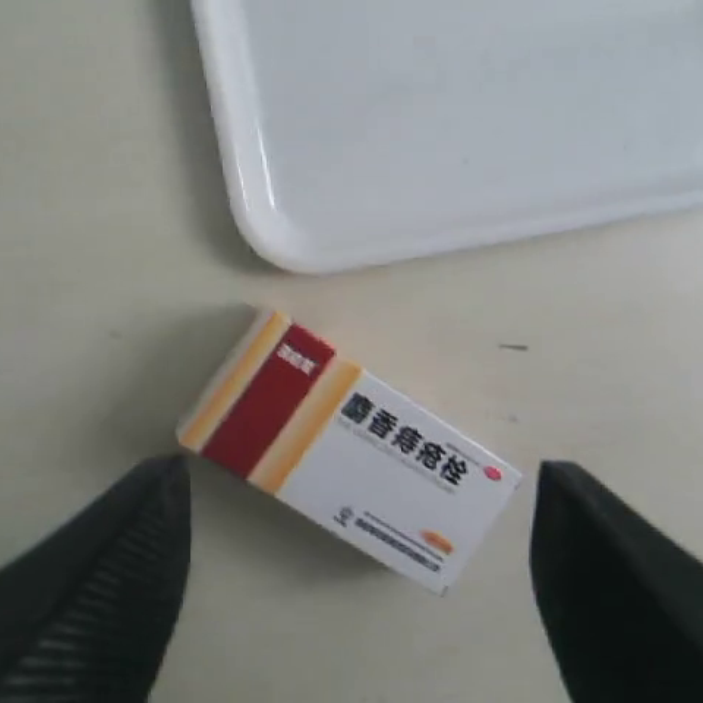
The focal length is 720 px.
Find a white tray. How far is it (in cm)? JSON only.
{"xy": [390, 131], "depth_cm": 28.9}
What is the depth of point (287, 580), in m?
0.30
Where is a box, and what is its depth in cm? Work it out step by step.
Location: (293, 416)
Opposite edges: (220, 370), (479, 541)
Apparent size = √((479 - 220)² + (541 - 370)²) = 310 px
Actual size ≈ 12.1 cm
Depth = focal length × actual size / apparent size = 720 × 12.1 / 310 = 28.1 cm
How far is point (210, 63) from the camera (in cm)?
26.5
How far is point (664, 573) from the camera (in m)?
0.08
